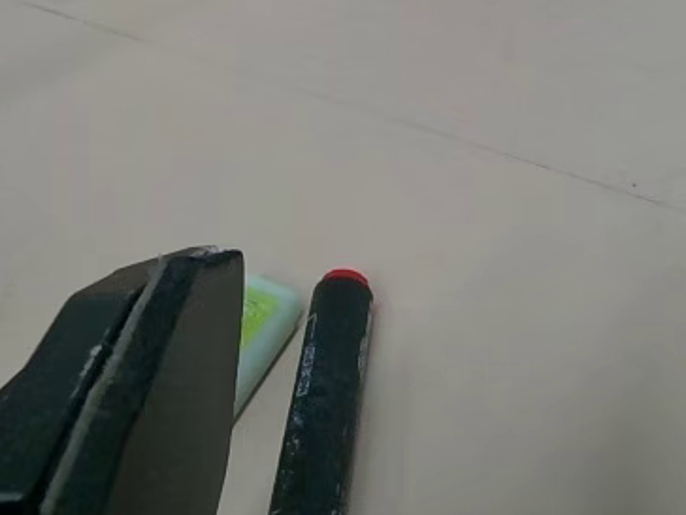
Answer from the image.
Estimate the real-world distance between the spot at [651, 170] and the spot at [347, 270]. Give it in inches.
About 5.5 in
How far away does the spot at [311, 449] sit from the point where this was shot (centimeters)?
About 17.4 cm
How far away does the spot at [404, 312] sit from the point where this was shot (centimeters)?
About 22.1 cm
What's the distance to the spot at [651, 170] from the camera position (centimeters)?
About 27.9 cm
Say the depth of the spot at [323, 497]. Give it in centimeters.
About 16.7 cm
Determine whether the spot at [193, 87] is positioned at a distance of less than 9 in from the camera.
Nope
